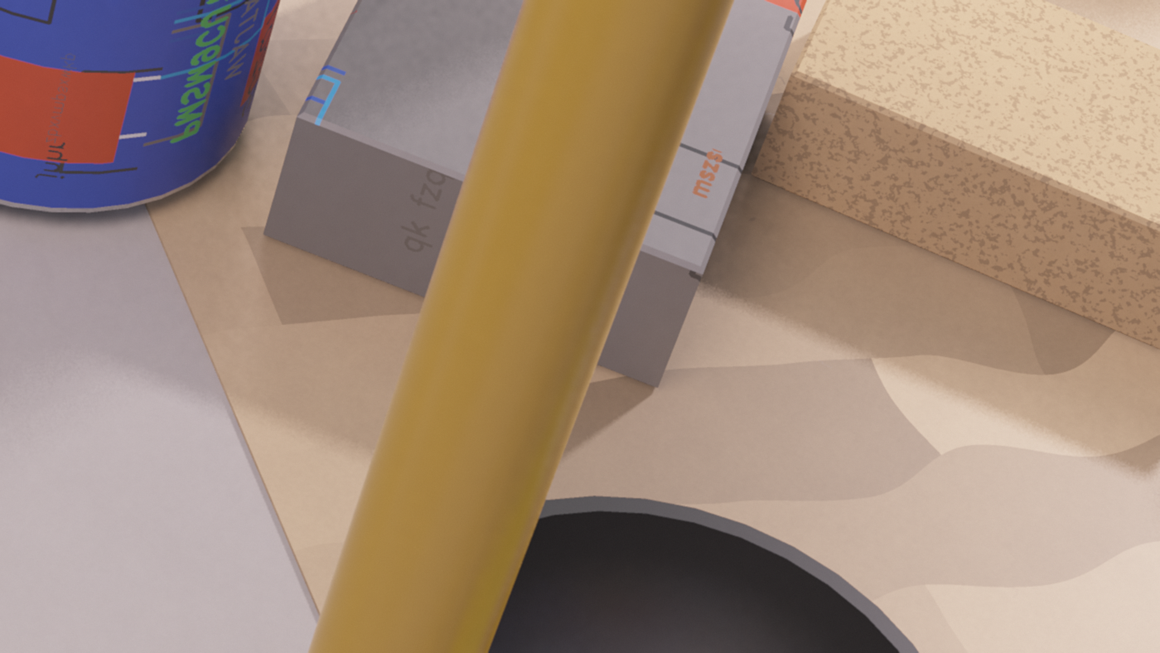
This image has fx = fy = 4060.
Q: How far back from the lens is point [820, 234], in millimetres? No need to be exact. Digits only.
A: 712
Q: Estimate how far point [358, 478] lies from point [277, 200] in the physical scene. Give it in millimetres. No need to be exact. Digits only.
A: 54
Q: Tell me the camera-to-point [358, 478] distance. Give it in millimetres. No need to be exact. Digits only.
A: 642
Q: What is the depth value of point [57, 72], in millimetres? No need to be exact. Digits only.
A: 638
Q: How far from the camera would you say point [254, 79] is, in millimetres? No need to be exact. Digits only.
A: 674
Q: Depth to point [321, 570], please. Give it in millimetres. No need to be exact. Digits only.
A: 627
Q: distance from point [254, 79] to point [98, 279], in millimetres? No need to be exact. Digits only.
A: 44
